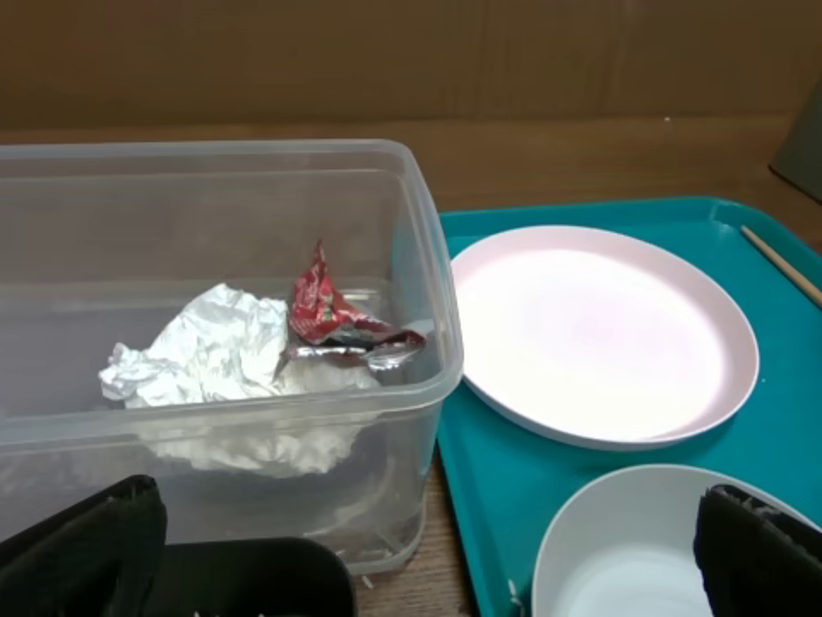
Projected onto the approach axis, the distance from the fingertips to the white plate at pixel (612, 352) comes to 21.4 cm.
Along where the gripper points, the separation between its tips and the white tissue wad at pixel (213, 357) is 15.7 cm.
